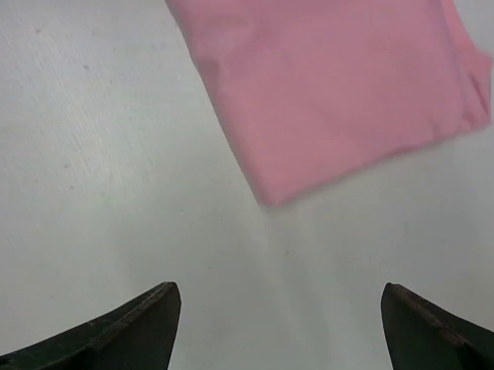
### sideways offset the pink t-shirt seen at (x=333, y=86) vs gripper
right 1.7 inches

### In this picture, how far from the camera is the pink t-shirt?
12.6 inches

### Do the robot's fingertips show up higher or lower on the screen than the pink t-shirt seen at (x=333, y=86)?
lower

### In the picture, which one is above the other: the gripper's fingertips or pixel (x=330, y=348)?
the gripper's fingertips

